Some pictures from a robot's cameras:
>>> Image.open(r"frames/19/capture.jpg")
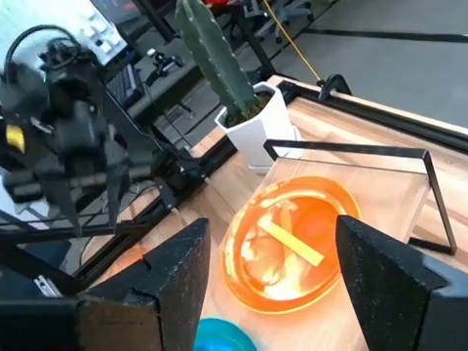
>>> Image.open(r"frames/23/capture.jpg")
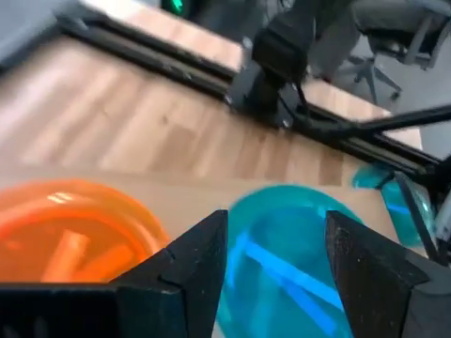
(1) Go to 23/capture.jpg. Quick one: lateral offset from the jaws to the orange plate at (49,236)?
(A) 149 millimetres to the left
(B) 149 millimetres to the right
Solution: (A)
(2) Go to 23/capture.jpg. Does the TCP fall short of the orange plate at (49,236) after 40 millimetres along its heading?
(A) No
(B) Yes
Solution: (B)
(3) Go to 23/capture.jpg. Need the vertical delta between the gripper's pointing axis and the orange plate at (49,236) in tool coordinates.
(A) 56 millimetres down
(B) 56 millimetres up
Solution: (A)
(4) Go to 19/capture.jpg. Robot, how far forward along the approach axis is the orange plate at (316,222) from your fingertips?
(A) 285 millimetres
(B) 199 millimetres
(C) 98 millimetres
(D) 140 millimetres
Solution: (B)
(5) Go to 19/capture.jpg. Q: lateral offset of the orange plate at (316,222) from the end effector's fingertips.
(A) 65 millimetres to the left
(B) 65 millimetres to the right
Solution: (B)
